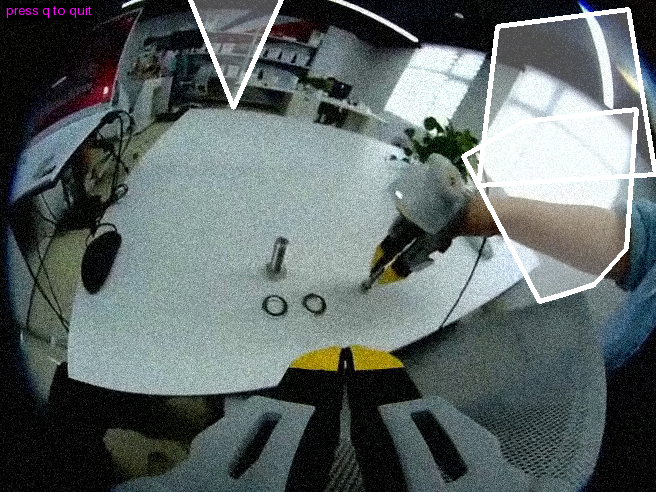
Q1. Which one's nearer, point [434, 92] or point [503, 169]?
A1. point [503, 169]

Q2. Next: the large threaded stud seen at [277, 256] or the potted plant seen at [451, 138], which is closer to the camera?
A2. large threaded stud

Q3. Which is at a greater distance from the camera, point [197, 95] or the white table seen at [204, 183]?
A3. point [197, 95]

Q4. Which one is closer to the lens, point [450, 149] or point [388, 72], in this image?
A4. point [450, 149]

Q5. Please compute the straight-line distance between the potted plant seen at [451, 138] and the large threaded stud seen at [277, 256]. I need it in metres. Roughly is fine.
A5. 1.0

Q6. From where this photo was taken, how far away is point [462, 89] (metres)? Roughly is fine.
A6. 2.4

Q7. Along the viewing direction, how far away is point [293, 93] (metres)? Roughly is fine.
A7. 2.4

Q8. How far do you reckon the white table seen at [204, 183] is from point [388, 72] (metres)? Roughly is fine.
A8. 5.0

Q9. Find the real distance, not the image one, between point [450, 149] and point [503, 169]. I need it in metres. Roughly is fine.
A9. 2.0

